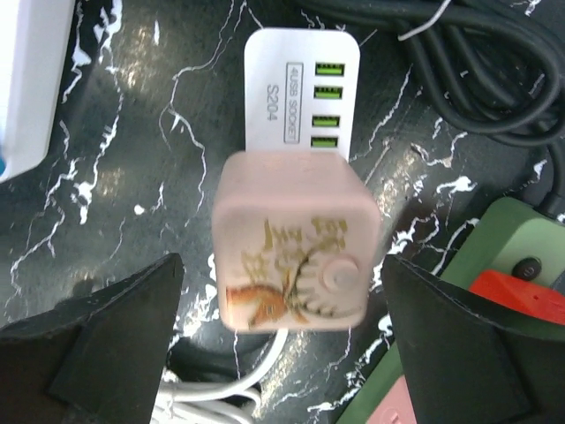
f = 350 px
Am I right that the pale pink cube adapter seen at column 297, row 216 is wider than 130 mm? True or false?
Answer: false
Width across the white power strip seen at column 301, row 71, please.
Answer: ~48 mm
Can you measure the green power strip seen at column 513, row 233 to the white power strip seen at column 301, row 71?
Answer: ~146 mm
Which is the more distant of the green power strip seen at column 513, row 233 and the pale pink cube adapter seen at column 297, row 216?
Answer: the green power strip
Could you estimate how far the white power strip seen at column 301, row 71 is from the camera?
Answer: ~146 mm
